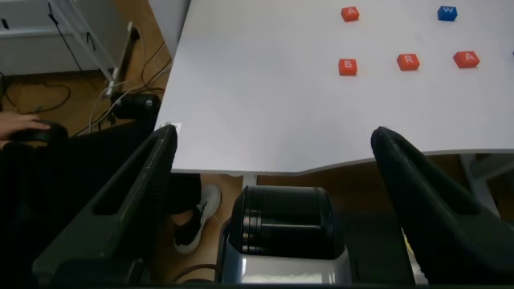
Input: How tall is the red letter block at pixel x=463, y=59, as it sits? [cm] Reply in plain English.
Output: As it sits, the red letter block at pixel x=463, y=59 is 1.8 centimeters tall.
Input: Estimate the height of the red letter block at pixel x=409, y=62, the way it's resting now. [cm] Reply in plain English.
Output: In this pose, the height of the red letter block at pixel x=409, y=62 is 1.8 centimeters.
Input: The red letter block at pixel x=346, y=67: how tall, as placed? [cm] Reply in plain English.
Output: The red letter block at pixel x=346, y=67 stands 1.7 centimeters high.
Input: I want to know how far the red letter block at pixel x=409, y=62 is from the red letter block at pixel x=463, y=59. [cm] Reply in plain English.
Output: The vector from the red letter block at pixel x=409, y=62 to the red letter block at pixel x=463, y=59 has a length of 10.3 centimeters.
